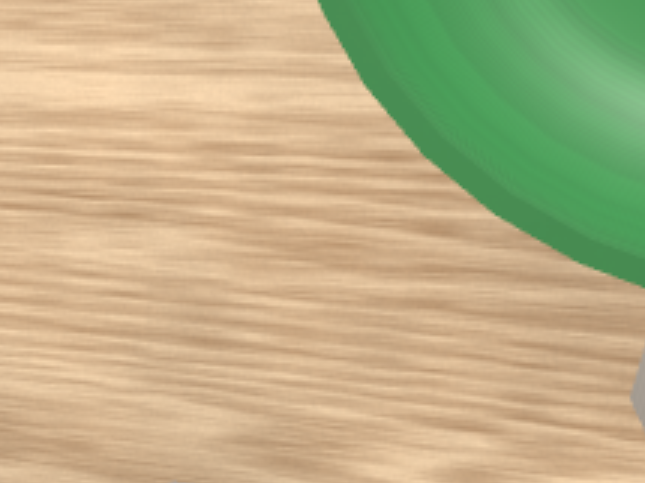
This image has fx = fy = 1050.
depth at pixel (x=115, y=478)	16.4 cm
direct distance pixel (x=304, y=400)–pixel (x=409, y=301)	2.2 cm
pixel (x=409, y=301) camera depth	15.4 cm
